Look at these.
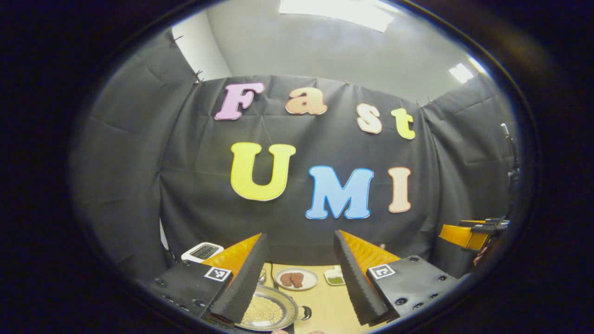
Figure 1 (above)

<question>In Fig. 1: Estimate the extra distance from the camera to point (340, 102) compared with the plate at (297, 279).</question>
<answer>approximately 36 centimetres</answer>
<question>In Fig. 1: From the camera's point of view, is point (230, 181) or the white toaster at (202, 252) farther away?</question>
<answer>point (230, 181)</answer>
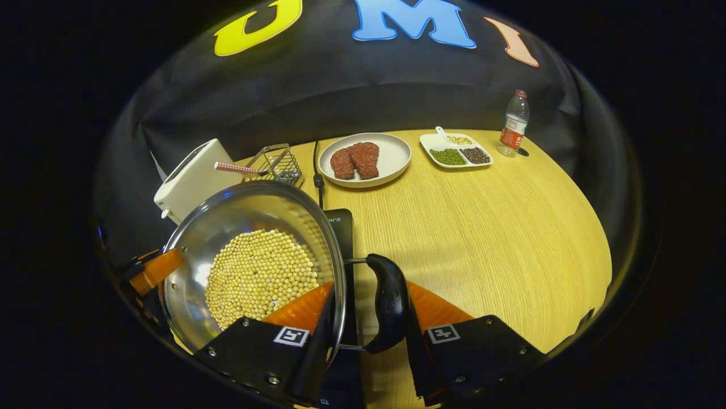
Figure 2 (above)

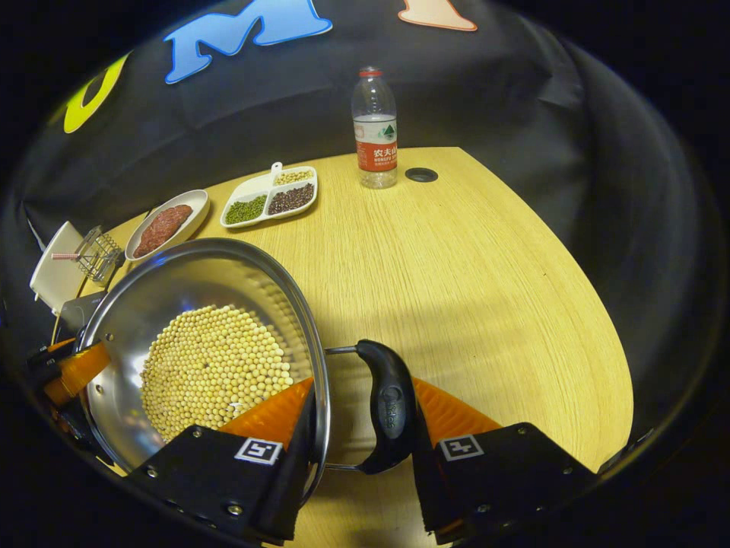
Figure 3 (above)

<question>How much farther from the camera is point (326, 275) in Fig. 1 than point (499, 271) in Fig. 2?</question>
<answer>41 centimetres</answer>
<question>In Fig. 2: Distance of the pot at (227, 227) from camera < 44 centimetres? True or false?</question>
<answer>true</answer>
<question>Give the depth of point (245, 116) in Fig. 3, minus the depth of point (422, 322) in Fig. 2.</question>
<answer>27 centimetres</answer>
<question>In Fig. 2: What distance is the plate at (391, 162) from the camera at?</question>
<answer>approximately 39 centimetres</answer>
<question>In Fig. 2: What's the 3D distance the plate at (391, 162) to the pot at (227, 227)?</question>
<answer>approximately 35 centimetres</answer>
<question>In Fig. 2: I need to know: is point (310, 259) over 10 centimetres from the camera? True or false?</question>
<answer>true</answer>
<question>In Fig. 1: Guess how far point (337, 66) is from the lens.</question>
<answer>approximately 199 centimetres</answer>
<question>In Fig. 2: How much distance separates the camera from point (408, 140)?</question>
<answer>approximately 46 centimetres</answer>
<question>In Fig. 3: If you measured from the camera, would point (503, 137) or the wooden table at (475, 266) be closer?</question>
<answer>the wooden table at (475, 266)</answer>
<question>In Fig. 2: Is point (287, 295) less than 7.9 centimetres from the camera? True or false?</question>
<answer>false</answer>
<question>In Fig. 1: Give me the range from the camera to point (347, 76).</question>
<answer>approximately 217 centimetres</answer>
